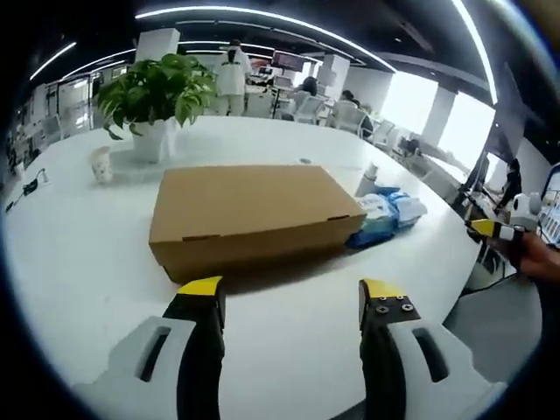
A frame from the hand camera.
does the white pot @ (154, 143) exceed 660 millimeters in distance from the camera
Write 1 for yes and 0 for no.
0
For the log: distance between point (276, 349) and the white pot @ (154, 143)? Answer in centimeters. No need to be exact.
around 53 centimeters
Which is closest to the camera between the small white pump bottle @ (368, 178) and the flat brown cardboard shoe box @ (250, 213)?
the flat brown cardboard shoe box
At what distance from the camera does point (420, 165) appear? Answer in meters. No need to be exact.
around 3.44 meters
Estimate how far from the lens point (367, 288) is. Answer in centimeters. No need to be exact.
around 9 centimeters
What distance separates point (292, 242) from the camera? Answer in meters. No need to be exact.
around 0.23 meters
